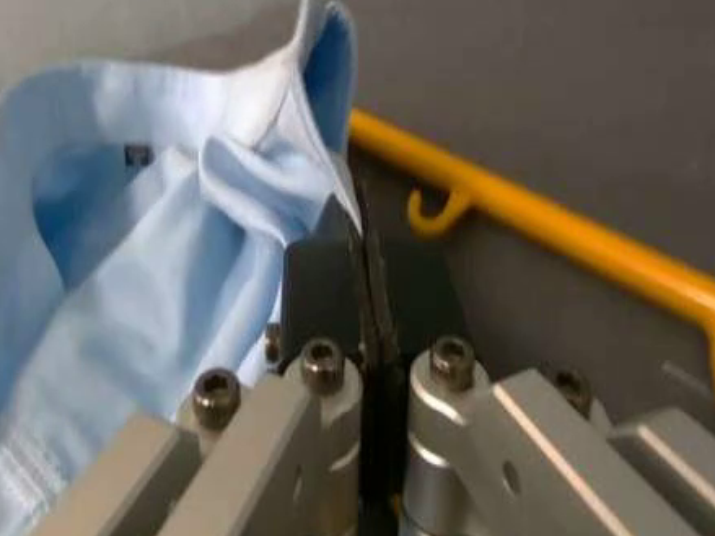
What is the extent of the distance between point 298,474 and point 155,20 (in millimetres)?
435

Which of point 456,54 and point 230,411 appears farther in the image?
point 456,54

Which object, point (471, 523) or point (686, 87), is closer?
point (471, 523)

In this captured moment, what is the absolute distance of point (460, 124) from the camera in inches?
9.98

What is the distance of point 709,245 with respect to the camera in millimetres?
185

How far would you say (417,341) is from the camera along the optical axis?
0.334ft

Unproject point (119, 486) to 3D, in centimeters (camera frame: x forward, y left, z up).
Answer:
(6.7, 3.1, -2.1)

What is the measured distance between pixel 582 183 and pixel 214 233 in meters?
0.144

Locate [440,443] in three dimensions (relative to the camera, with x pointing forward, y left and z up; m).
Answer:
(0.092, -0.014, -0.022)

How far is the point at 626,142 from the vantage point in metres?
0.218

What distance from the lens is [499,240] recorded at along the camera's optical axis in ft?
0.676

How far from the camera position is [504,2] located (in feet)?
0.976

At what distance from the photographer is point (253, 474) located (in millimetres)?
69

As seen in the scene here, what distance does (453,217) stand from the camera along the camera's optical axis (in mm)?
214

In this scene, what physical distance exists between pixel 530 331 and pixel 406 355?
0.100 meters

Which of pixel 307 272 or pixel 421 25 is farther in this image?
pixel 421 25

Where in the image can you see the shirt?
(109, 263)

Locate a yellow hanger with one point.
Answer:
(569, 246)
